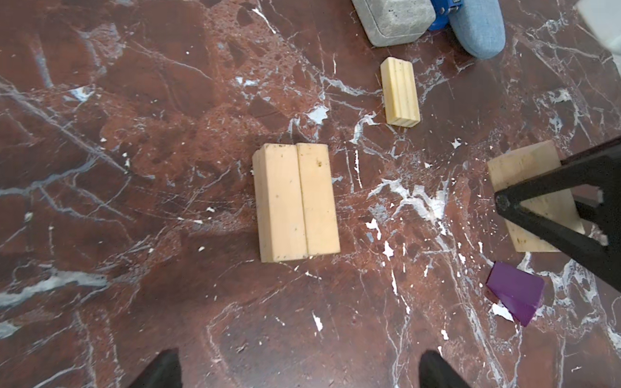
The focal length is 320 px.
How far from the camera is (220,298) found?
0.216m

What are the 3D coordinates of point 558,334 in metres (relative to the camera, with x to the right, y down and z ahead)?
(0.251, 0.132, 0.336)

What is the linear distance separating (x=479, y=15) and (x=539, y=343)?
0.321 m

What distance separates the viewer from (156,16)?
0.797 feet

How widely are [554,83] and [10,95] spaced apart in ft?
1.915

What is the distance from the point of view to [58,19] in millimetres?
215

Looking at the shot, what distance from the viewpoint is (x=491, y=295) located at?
1.022ft

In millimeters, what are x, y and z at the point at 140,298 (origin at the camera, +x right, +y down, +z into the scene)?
(-105, 60, 198)

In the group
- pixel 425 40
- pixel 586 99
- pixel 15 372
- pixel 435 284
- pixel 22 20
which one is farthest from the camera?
pixel 586 99

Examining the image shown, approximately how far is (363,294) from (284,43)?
0.692ft

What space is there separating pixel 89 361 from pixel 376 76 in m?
0.307

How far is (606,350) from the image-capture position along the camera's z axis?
0.358 metres

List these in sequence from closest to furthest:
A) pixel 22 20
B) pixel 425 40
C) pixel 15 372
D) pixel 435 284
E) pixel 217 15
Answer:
pixel 15 372, pixel 22 20, pixel 217 15, pixel 435 284, pixel 425 40

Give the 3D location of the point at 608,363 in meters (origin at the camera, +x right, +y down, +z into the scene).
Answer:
(0.317, 0.168, 0.354)

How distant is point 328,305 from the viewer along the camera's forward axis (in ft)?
0.804

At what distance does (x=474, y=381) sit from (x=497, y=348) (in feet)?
0.129

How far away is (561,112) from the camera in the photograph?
0.437 m

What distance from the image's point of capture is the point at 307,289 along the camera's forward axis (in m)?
0.241

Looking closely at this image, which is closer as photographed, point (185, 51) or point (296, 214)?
point (296, 214)

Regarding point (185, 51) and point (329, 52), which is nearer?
point (185, 51)

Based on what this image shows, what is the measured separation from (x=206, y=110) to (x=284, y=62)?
0.083 m

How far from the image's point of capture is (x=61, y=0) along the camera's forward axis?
0.715 ft

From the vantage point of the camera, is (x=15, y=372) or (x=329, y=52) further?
(x=329, y=52)
